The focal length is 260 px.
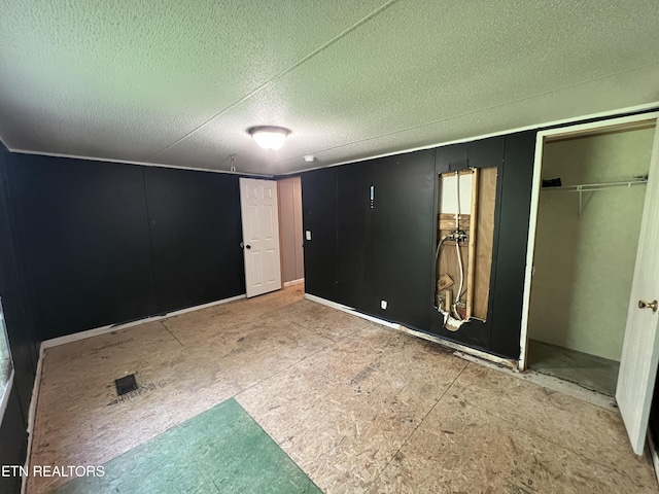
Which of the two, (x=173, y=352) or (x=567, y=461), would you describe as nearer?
(x=567, y=461)

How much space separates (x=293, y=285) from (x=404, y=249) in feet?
9.83

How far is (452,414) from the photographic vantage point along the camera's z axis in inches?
78.0

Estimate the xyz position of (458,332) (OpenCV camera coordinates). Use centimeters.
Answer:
(146, 97, 291)

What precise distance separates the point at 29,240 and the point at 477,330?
201 inches

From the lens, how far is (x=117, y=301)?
3.54 meters

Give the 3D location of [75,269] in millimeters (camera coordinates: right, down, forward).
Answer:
(-3186, 278, 3236)

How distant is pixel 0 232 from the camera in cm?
197

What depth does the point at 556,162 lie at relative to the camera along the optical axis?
2719 mm

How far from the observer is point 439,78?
141cm

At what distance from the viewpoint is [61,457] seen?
1673 millimetres

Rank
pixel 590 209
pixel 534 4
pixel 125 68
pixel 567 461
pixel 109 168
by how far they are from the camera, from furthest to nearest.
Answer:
pixel 109 168, pixel 590 209, pixel 567 461, pixel 125 68, pixel 534 4

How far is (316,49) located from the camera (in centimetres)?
115

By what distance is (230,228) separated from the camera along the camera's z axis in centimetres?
455

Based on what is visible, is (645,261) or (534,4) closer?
(534,4)

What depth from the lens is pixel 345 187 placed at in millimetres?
3859

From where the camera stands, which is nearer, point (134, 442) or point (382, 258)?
point (134, 442)

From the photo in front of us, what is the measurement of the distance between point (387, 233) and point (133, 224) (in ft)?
11.6

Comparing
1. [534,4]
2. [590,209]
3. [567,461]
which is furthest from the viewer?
[590,209]

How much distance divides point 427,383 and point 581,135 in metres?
2.64

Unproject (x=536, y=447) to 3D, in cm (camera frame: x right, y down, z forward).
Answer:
(136, 131, 169)

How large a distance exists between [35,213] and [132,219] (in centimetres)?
89

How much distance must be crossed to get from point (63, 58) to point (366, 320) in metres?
3.67
